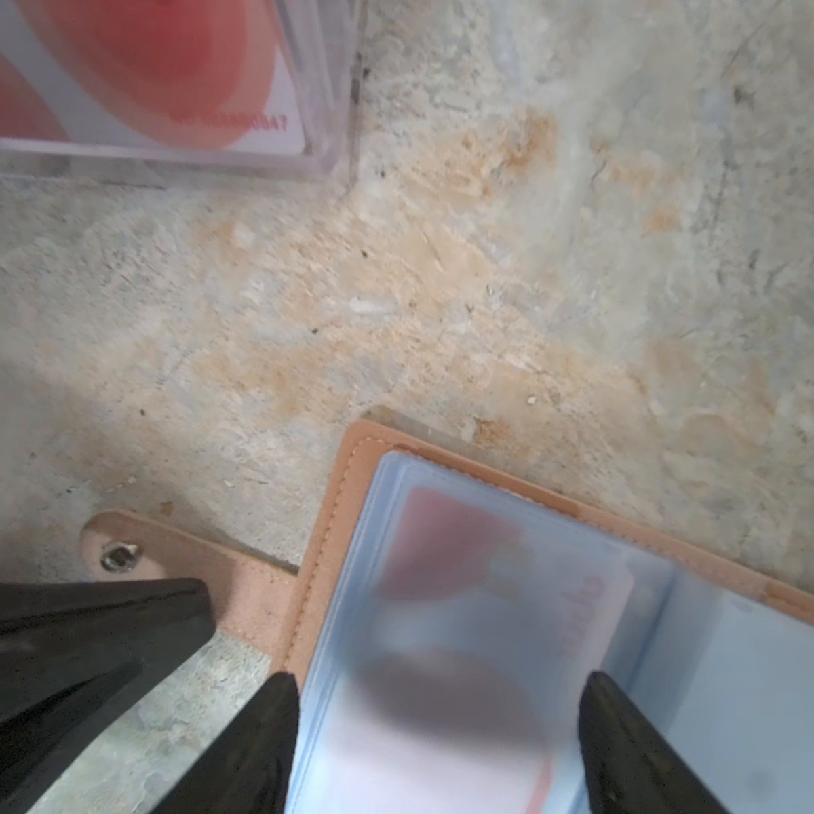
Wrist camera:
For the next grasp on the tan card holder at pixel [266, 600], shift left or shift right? left
